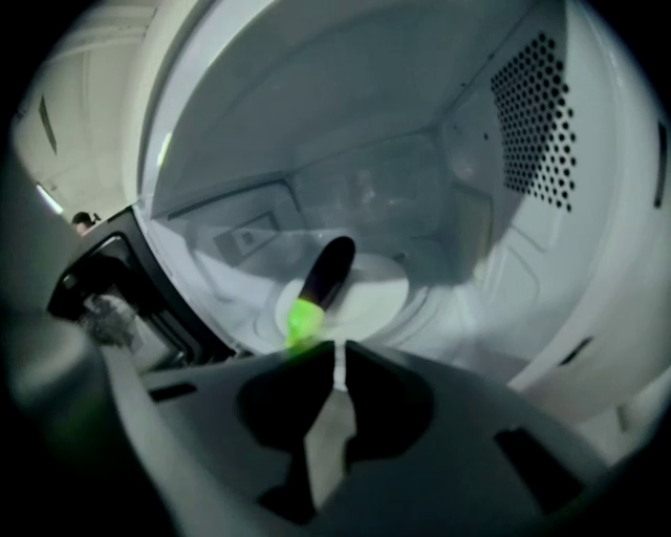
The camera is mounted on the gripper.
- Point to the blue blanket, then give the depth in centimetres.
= not visible
- Checking: how far is the point at (411, 193) from my camera right now, in centimetres?
= 23.4
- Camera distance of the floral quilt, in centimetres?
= no floral quilt in view
- Where in the image can you see the round white turntable?
= (371, 299)
